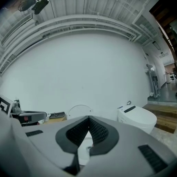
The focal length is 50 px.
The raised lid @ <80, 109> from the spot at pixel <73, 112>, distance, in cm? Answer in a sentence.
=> The straight-line distance between the raised lid @ <80, 109> and the spot at pixel <73, 112> is 9.5 centimetres.
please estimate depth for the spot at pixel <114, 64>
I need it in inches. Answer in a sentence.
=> The camera is separated from the spot at pixel <114, 64> by 39.9 inches.
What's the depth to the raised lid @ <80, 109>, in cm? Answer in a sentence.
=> The distance between the lens and the raised lid @ <80, 109> is 64.0 centimetres.
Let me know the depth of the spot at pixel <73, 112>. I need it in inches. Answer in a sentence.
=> The spot at pixel <73, 112> sits 24.5 inches from the camera.
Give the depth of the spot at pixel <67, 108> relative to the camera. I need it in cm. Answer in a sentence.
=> The range from the camera to the spot at pixel <67, 108> is 83.0 centimetres.
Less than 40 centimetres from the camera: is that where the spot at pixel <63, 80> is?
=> no
